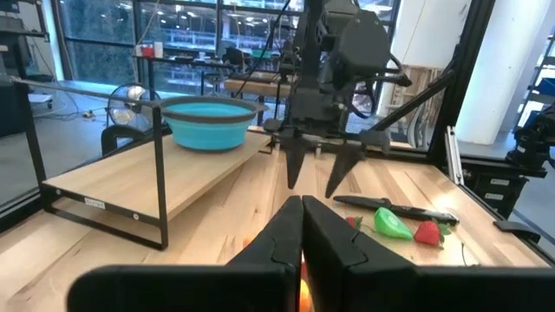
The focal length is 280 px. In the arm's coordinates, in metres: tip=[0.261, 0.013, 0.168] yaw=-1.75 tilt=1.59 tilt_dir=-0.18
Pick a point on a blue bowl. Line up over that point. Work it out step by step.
Blue bowl: pixel (209, 120)
Spot straight below the gripper: below the picture
Gap right in the picture ≈ -0.131 m
Gap up in the picture ≈ 0.391 m
Picture right, in the arm's axes = (cos(yaw), sin(yaw)) = (cos(-1.75), sin(-1.75)) = (-0.178, -0.984)
Picture up, in the arm's axes = (-sin(yaw), cos(yaw)) = (0.984, -0.178)
Move = gap right × picture right + gap up × picture up = -0.131 × (-0.178, -0.984) + 0.391 × (0.984, -0.178) = (0.408, 0.059) m
Target = tip + move = (0.261, 0.013) + (0.408, 0.059) = (0.669, 0.072) m
Length of the move = √(0.408² + 0.059²) = 0.412 m
Lined up already (within 0.02 m)? 0.412 ≥ 0.02, so no
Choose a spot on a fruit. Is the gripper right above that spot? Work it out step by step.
Fruit: pixel (390, 226)
Spot straight below the gripper: below the picture
Gap right in the picture ≈ 0.168 m
Gap up in the picture ≈ 0.263 m
Picture right, in the arm's axes = (cos(yaw), sin(yaw)) = (cos(-1.75), sin(-1.75)) = (-0.178, -0.984)
Picture up, in the arm's axes = (-sin(yaw), cos(yaw)) = (0.984, -0.178)
Move = gap right × picture right + gap up × picture up = 0.168 × (-0.178, -0.984) + 0.263 × (0.984, -0.178) = (0.229, -0.212) m
Target = tip + move = (0.261, 0.013) + (0.229, -0.212) = (0.490, -0.199) m
Length of the move = √(0.229² + (-0.212)²) = 0.312 m
Lined up (within 0.02 m)? 0.312 ≥ 0.02, so no
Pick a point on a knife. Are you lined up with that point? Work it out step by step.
Knife: pixel (411, 212)
Spot straight below the gripper: below the picture
Gap right in the picture ≈ 0.229 m
Gap up in the picture ≈ 0.325 m
Picture right, in the arm's axes = (cos(yaw), sin(yaw)) = (cos(-1.75), sin(-1.75)) = (-0.178, -0.984)
Picture up, in the arm's axes = (-sin(yaw), cos(yaw)) = (0.984, -0.178)
Move = gap right × picture right + gap up × picture up = 0.229 × (-0.178, -0.984) + 0.325 × (0.984, -0.178) = (0.279, -0.283) m
Target = tip + move = (0.261, 0.013) + (0.279, -0.283) = (0.540, -0.270) m
Length of the move = √(0.279² + (-0.283)²) = 0.397 m
Lined up (within 0.02 m)? 0.397 ≥ 0.02, so no
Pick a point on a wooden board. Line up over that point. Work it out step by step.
Wooden board: pixel (114, 181)
Spot straight below the gripper: below the picture
Gap right in the picture ≈ -0.242 m
Gap up in the picture ≈ 0.277 m
Picture right, in the arm's axes = (cos(yaw), sin(yaw)) = (cos(-1.75), sin(-1.75)) = (-0.178, -0.984)
Picture up, in the arm's axes = (-sin(yaw), cos(yaw)) = (0.984, -0.178)
Move = gap right × picture right + gap up × picture up = -0.242 × (-0.178, -0.984) + 0.277 × (0.984, -0.178) = (0.316, 0.189) m
Target = tip + move = (0.261, 0.013) + (0.316, 0.189) = (0.577, 0.202) m
Length of the move = √(0.316² + 0.189²) = 0.368 m
Lined up already (within 0.02 m)? 0.368 ≥ 0.02, so no
